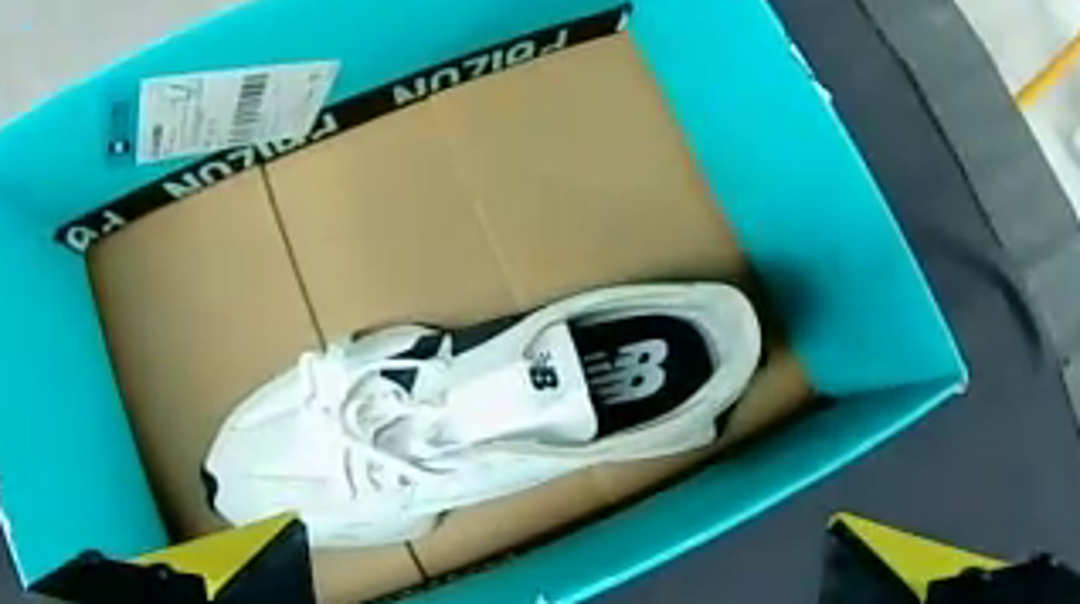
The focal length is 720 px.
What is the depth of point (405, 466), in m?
0.301
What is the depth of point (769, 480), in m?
0.284
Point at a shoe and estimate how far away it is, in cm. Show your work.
Location: (470, 398)
Edge pixels: (457, 331), (510, 492)
Span in pixels = sqrt((510 - 457)^2 + (492 - 331)^2) = 169 px
True span: about 7.9 cm
Depth = focal length * true span / span in pixels = 720 * 7.9 / 169 = 33.7 cm
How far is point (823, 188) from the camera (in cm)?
31.8
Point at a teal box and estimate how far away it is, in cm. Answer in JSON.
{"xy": [793, 167], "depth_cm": 33.6}
